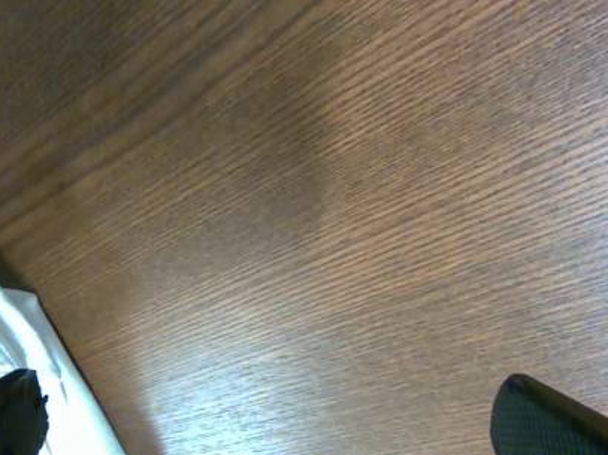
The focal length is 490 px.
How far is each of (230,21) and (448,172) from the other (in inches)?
3.47

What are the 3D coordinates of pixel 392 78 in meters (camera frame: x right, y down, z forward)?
(0.027, -0.047, 0.154)

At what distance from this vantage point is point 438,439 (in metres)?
0.197

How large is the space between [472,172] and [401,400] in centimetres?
9.6

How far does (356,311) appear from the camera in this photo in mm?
187

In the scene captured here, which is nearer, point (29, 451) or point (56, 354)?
point (29, 451)

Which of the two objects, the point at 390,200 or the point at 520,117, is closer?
the point at 520,117

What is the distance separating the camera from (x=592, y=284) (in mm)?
160

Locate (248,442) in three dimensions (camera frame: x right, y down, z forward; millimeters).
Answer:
(-26, 101, 228)

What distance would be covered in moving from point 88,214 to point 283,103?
0.341 ft

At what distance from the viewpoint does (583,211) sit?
0.502ft

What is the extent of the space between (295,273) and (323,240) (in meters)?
0.019

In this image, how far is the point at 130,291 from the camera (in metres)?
0.216

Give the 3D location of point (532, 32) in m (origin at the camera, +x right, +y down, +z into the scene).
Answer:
(0.064, -0.055, 0.140)

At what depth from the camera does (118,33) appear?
17.4 centimetres

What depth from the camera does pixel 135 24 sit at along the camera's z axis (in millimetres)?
171

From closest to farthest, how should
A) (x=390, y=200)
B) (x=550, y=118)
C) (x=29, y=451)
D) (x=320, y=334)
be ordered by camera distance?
(x=29, y=451)
(x=550, y=118)
(x=390, y=200)
(x=320, y=334)

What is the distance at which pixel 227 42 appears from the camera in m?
0.164

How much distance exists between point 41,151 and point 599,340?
22.6 cm

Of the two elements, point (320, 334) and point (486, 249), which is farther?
point (320, 334)

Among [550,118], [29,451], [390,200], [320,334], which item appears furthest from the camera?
[320,334]

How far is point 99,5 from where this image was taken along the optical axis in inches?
6.77

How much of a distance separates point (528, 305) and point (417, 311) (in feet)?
0.119
